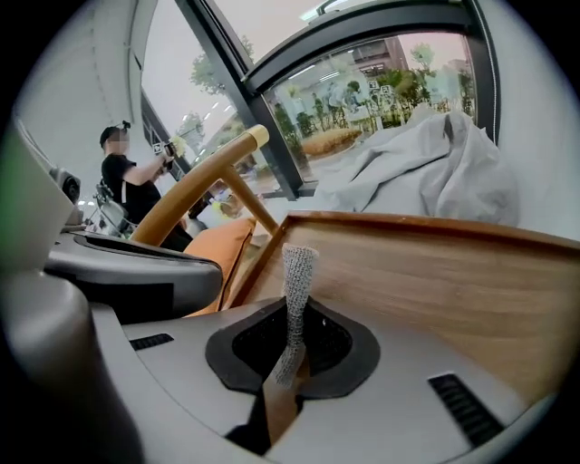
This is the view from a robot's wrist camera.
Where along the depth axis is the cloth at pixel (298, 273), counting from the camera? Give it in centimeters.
The depth is 9.0 cm.
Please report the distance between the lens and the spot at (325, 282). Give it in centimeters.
Close to 12.7 cm.
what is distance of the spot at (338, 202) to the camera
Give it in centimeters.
It's 42.7 cm away.
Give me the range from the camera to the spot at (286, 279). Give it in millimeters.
92 mm, roughly.
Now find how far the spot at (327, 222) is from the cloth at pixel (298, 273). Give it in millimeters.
I'd say 98 mm.
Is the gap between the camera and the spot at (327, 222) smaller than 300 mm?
Yes
